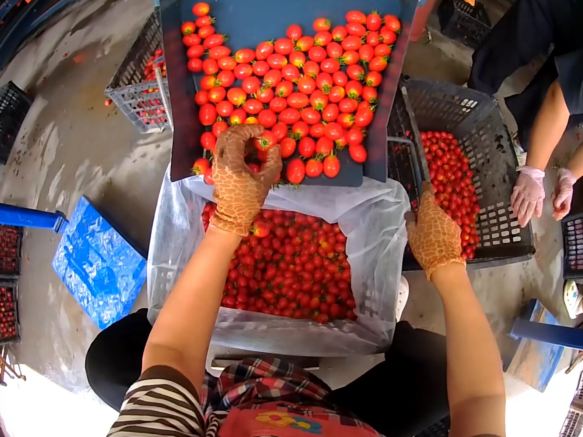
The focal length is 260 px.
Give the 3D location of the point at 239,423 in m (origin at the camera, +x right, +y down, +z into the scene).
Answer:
(-0.057, 0.205, 0.199)

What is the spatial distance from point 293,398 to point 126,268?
571mm

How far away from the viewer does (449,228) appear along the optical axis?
0.980 ft

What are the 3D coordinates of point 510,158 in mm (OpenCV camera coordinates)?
(594, -182, 511)

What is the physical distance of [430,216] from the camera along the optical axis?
0.306m

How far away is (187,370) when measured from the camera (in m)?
0.246

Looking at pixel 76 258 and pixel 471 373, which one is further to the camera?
pixel 76 258

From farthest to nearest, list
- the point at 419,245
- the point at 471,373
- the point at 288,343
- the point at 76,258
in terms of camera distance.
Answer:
the point at 76,258 → the point at 288,343 → the point at 419,245 → the point at 471,373

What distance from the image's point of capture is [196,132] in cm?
36.4

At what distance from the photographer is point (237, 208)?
0.302 metres

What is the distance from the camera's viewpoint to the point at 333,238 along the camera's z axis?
0.683 meters

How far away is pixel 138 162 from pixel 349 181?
766mm

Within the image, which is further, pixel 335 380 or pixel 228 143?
pixel 335 380

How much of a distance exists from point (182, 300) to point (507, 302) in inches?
41.07

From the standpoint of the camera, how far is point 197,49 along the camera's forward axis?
33.7 cm

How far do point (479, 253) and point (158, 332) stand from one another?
869mm

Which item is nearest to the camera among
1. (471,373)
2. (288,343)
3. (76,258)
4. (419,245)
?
(471,373)

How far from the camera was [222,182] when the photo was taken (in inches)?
11.30

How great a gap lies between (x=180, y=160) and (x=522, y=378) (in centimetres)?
125.5

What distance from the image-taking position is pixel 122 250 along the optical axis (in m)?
0.640

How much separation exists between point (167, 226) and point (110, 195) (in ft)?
1.687

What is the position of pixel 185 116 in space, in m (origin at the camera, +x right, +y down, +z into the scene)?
(-0.153, -0.150, 0.334)
